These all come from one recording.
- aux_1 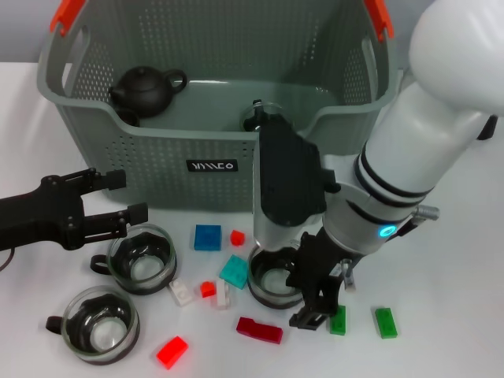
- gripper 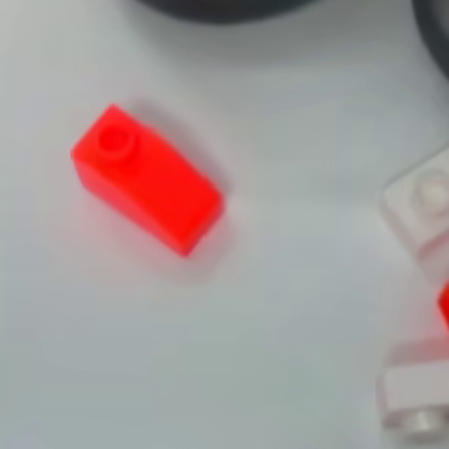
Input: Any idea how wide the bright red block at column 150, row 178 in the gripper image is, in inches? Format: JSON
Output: {"value_in": 0.8}
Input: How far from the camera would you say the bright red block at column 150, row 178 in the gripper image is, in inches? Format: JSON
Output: {"value_in": 9.5}
